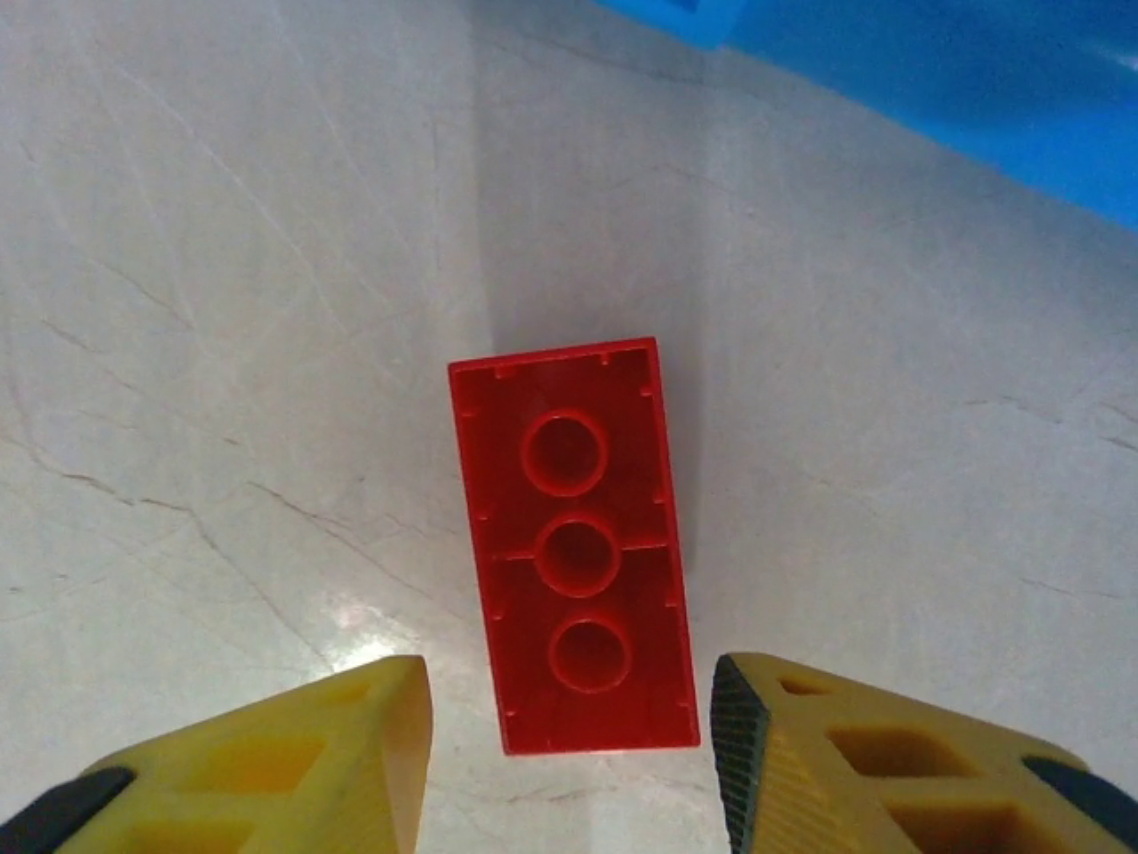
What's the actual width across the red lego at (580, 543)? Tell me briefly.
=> To grasp the red lego at (580, 543), the gripper must open about 3.1 cm.
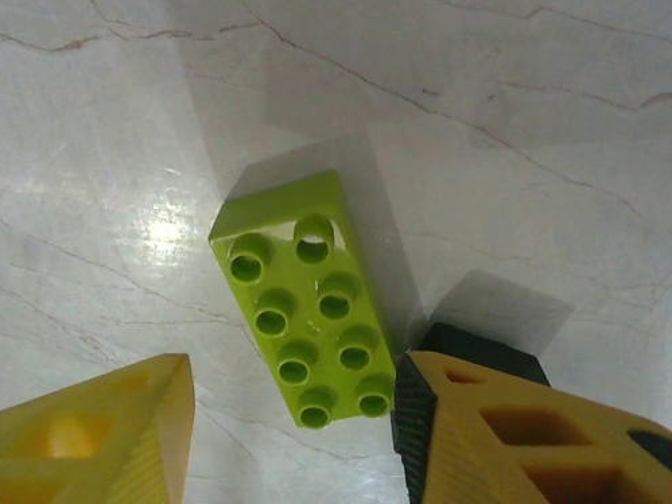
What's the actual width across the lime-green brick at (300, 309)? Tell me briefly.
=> To grasp the lime-green brick at (300, 309), the gripper must open about 3.0 cm.
